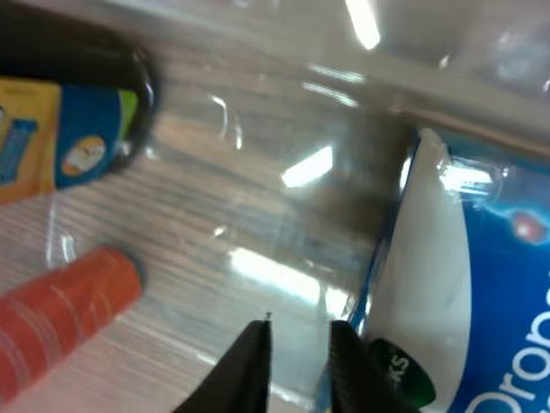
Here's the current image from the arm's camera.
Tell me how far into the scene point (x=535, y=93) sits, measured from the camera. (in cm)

Seen from the camera, point (x=535, y=93) lies at a depth of 9.8 centimetres.

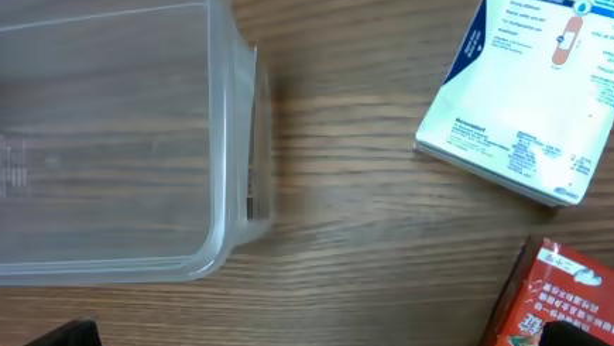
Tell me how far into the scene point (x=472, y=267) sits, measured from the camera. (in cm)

Seen from the camera, point (x=472, y=267) lies at a depth of 24.6 centimetres.

